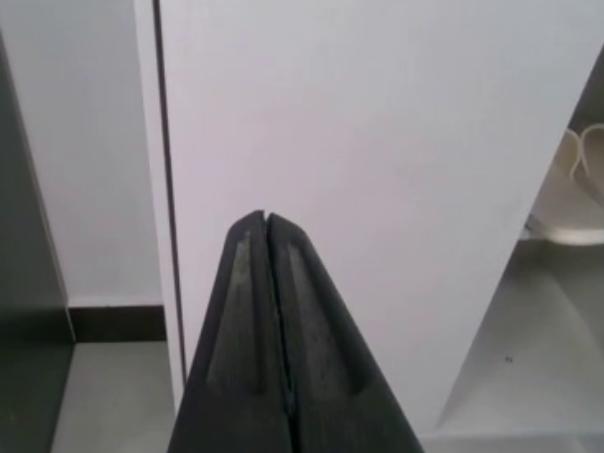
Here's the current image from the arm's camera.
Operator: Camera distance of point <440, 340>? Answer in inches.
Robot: 18.2
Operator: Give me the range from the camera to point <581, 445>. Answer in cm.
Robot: 66.3
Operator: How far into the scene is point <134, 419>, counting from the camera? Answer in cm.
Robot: 67.9
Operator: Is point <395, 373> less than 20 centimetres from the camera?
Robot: No
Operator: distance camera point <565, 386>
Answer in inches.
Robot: 24.3
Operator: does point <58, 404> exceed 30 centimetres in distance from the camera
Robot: Yes
